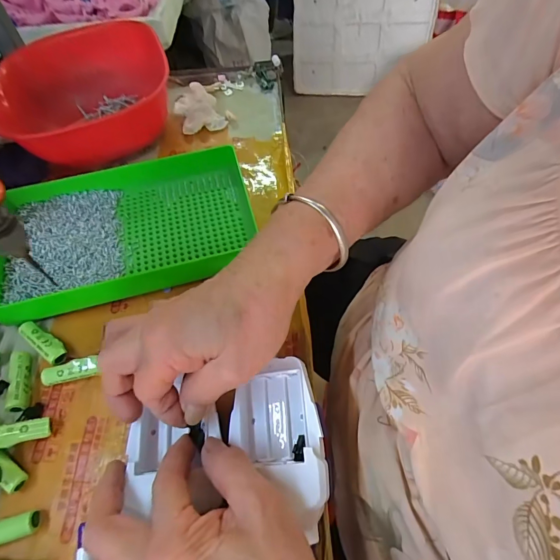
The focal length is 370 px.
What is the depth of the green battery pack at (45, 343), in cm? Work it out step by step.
Edge pixels: (24, 322), (63, 362)
True size: about 4.8 cm
Size in the image = sqrt((63 - 24)^2 + (362 - 322)^2) = 56 px
Distance = focal length * true size / size in the image = 370 * 4.8 / 56 = 31.7 cm
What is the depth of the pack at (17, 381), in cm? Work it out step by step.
Edge pixels: (22, 351), (17, 412)
True size: about 4.9 cm
Size in the image = sqrt((22 - 17)^2 + (412 - 351)^2) = 61 px
Distance = focal length * true size / size in the image = 370 * 4.9 / 61 = 29.7 cm
